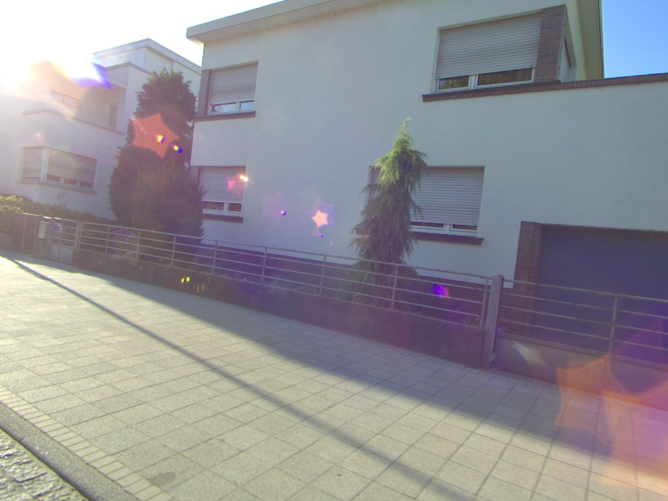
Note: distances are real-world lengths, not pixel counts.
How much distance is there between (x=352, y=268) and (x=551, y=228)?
4.04 metres

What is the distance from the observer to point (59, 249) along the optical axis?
42.3 ft

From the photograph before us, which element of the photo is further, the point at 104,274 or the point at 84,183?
the point at 84,183

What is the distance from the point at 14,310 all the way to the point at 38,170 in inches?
698

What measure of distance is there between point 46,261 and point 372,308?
447 inches

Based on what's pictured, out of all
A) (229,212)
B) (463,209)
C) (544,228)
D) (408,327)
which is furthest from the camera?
(229,212)

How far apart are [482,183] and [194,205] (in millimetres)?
7443

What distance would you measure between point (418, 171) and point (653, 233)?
14.1 feet

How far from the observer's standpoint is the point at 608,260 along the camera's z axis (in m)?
7.54

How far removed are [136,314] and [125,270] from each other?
4.20 meters

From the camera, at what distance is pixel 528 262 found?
26.6 ft

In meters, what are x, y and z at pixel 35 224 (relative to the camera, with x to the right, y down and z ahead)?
(-9.17, -0.75, 13.60)

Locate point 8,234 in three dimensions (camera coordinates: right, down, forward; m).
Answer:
(-10.63, -0.48, 14.51)

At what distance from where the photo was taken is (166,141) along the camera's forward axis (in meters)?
18.8

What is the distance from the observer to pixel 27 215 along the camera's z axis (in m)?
14.0

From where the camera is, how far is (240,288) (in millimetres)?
8344

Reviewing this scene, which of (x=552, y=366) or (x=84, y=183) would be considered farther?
(x=84, y=183)

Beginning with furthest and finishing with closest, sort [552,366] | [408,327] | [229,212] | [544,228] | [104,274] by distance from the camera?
[229,212] → [104,274] → [544,228] → [408,327] → [552,366]

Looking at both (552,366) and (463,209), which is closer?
(552,366)

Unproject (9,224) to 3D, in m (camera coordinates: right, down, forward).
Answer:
(-10.55, -0.81, 14.46)

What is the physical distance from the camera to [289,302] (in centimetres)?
760

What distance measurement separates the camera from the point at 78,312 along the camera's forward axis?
6.76 metres

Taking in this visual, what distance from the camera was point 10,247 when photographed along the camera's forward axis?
14.5 m
